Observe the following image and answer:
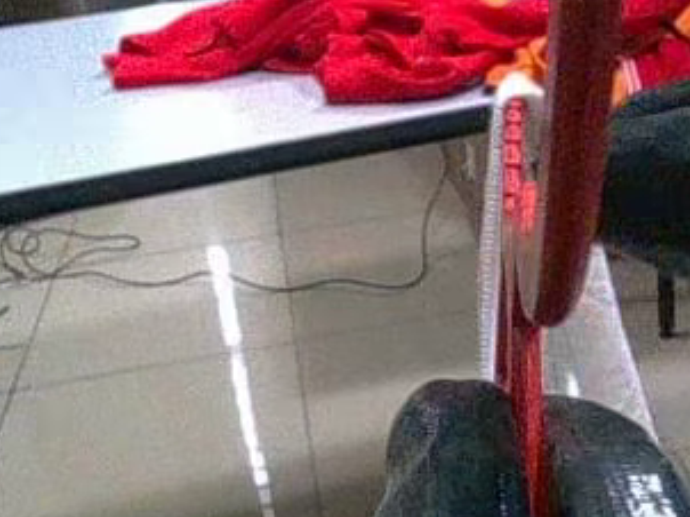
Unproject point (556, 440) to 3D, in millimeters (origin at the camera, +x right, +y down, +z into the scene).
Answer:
(18, 15, 76)

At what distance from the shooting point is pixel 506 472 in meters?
0.068

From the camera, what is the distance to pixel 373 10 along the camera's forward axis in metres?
0.844

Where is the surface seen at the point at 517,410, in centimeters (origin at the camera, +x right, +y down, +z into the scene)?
(1.5, 1.3, 7.8)

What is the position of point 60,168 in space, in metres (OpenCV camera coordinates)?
(-0.207, -0.064, 0.713)

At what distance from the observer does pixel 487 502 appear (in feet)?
0.213

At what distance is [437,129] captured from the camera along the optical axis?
729 mm

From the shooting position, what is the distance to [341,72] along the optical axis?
0.767m

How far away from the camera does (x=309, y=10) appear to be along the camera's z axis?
0.870m

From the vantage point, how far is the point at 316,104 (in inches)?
30.61

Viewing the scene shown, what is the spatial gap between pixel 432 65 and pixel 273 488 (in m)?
0.788

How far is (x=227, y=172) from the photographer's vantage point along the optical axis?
0.709 meters

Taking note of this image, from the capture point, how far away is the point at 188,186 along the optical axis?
2.331 ft
